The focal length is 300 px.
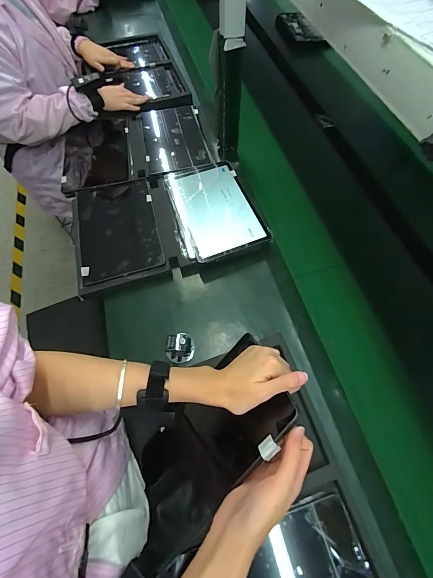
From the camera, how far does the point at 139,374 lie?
1.238ft

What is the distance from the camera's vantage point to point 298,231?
27.94 inches

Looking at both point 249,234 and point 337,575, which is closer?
point 337,575

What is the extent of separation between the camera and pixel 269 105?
1.226 m

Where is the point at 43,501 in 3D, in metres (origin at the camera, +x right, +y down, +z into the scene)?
(-0.115, 0.138, 0.232)

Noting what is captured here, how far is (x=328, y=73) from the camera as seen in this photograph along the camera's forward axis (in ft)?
3.963

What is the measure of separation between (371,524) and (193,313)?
0.435 m

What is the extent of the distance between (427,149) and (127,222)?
0.600 m

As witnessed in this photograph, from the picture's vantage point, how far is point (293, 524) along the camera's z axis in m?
0.468

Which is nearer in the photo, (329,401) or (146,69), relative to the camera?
(329,401)

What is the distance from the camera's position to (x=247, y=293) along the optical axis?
2.096 ft

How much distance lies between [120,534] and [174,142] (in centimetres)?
79.4

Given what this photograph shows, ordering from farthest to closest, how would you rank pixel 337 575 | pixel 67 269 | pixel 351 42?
pixel 67 269
pixel 337 575
pixel 351 42

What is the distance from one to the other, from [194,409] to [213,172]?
529mm

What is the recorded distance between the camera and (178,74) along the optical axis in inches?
38.28

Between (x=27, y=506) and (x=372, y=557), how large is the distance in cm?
46.7

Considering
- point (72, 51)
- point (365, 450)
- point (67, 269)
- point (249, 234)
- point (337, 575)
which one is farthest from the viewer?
point (67, 269)

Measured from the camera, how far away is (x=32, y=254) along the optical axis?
1604 millimetres

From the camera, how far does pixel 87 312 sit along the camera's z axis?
118.9cm

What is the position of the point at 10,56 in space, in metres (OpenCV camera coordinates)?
(-0.498, -0.573, 0.704)

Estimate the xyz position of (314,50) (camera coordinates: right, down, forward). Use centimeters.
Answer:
(41.6, -101.7, 113.2)

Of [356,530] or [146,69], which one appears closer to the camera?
[356,530]

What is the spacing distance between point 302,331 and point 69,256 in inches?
52.88
